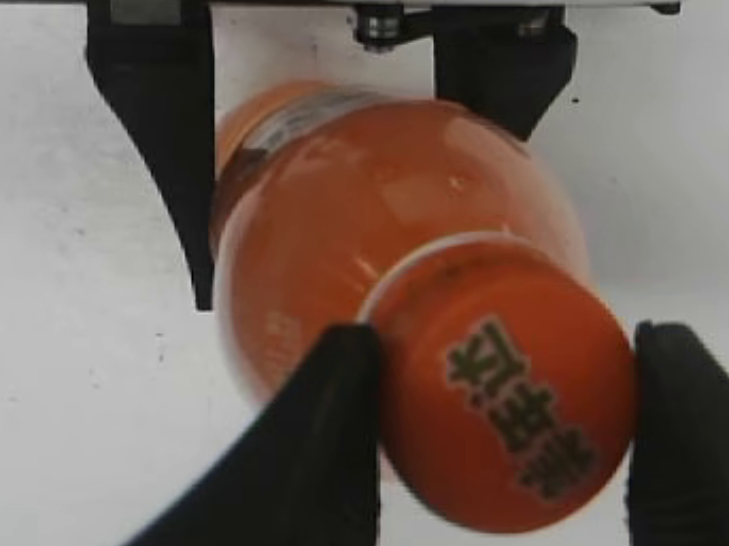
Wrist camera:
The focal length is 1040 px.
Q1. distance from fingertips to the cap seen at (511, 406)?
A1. approximately 0.5 in

